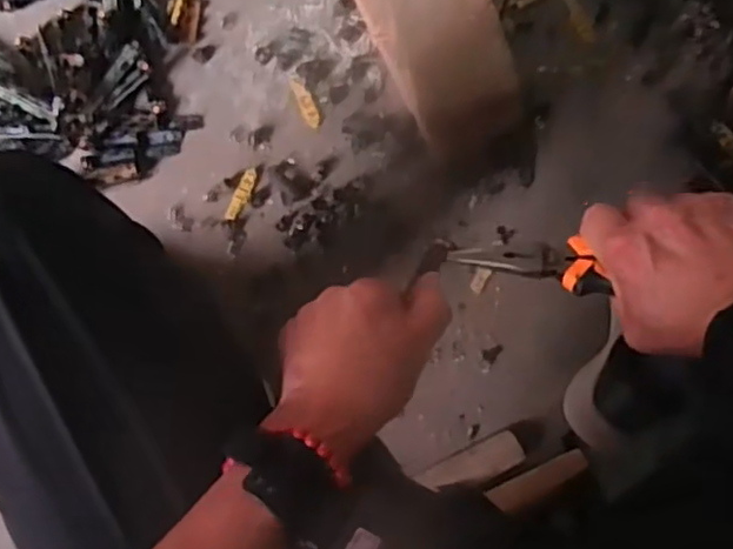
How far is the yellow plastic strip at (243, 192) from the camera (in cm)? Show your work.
Opposite edges: (255, 167), (229, 223)
Physical size: about 7.1 cm
Apparent size = sqrt((255 - 229)^2 + (223 - 167)^2) = 62 px
Focal length: about 750 px
Distance = focal length * physical size / apparent size = 750 * 7.1 / 62 = 85.9 cm
